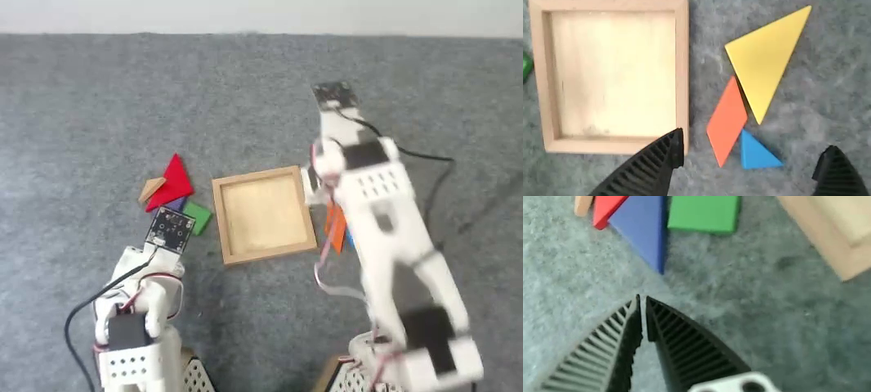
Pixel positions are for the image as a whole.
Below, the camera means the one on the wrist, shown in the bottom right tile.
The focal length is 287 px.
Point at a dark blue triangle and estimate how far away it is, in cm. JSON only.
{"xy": [643, 219], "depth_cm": 15.7}
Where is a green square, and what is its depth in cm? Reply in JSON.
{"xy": [707, 198], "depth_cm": 14.6}
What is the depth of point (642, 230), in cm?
15.6
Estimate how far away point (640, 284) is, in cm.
15.8
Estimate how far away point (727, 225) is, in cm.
14.0
